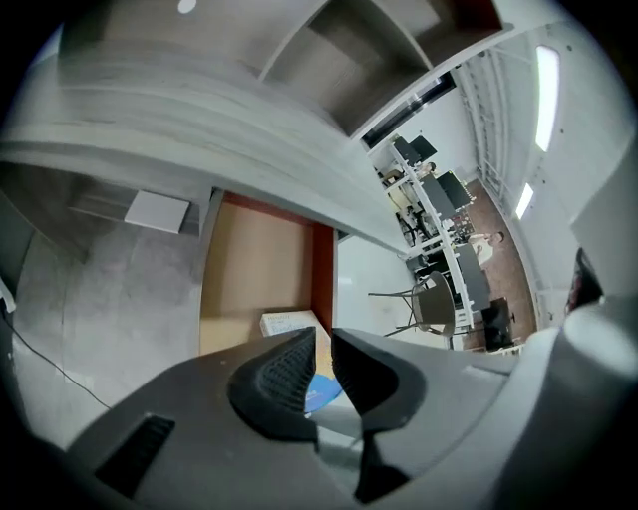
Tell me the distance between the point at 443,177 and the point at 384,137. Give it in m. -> They're about 1.74 meters apart.
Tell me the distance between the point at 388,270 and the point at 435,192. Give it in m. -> They're about 1.46 meters apart.
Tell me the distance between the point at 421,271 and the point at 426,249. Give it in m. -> They're about 0.43 meters apart.
